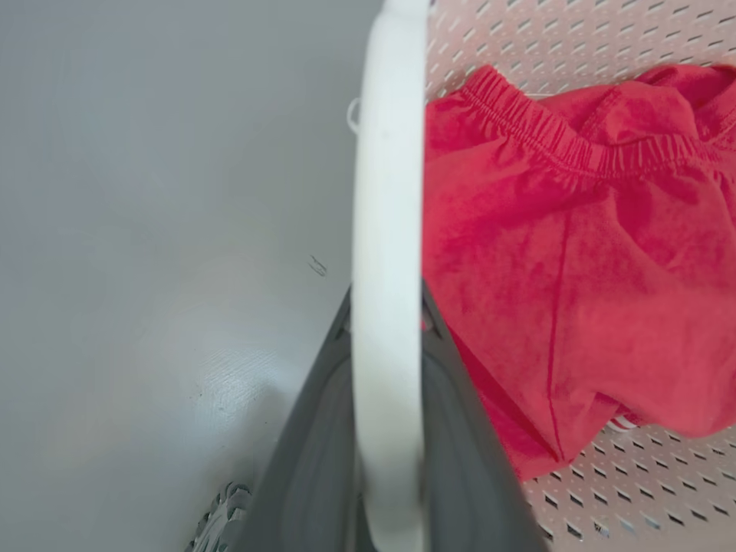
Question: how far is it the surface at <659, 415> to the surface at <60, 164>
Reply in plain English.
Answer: Best guess: 45.7 cm.

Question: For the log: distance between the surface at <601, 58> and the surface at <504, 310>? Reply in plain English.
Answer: Best guess: 12.6 cm.

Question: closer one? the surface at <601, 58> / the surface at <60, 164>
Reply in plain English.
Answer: The surface at <601, 58> is closer to the camera.

